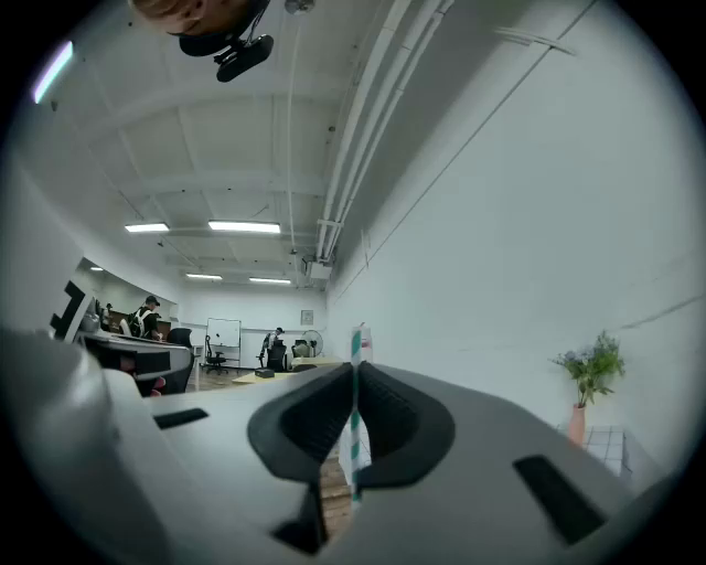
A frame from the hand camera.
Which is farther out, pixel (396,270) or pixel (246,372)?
pixel (246,372)
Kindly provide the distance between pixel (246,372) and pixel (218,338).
approx. 1.59 m
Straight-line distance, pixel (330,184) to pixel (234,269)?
approx. 4.75 m
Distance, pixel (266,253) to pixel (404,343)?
approx. 4.55 m
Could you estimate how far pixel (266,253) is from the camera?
approx. 4.46 m
